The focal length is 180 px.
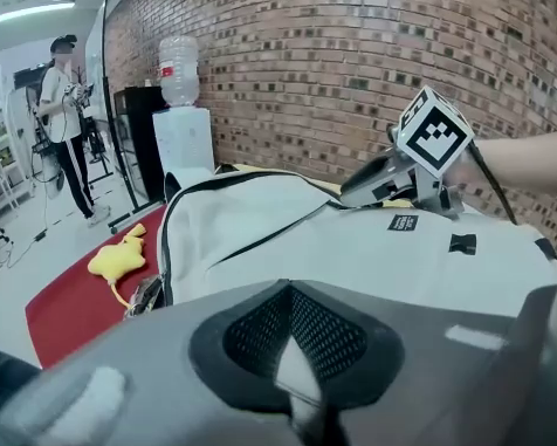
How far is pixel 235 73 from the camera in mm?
843

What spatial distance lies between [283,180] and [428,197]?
22.4cm

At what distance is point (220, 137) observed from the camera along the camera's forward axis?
1.190 metres

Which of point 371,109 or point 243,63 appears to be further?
point 243,63

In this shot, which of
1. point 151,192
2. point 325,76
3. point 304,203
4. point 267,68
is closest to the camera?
point 304,203

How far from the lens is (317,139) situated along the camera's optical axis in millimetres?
888

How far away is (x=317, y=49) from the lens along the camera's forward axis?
1.962 feet

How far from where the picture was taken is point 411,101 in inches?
22.08

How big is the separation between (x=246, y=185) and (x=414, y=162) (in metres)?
0.242

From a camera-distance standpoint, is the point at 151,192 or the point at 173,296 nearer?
the point at 173,296

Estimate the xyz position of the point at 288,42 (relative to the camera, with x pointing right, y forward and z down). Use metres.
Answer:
(0.043, 0.625, -0.916)

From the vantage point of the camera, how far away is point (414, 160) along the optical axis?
16.1 cm

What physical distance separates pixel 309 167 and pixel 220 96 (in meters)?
0.789

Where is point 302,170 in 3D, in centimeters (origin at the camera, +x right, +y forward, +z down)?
(14.8, 104.4, -32.4)

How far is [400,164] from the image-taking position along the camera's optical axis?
0.182 m

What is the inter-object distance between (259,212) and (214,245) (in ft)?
0.255

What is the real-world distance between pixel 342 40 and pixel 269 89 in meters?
0.469

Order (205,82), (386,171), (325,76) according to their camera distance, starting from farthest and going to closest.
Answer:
(205,82) > (325,76) > (386,171)

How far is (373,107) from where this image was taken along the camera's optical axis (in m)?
0.658

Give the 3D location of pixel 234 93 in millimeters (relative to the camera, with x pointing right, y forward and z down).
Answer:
(-292, 930, -823)

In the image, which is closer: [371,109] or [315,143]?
[371,109]

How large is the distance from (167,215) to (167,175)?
0.160 metres

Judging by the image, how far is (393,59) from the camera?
484 millimetres
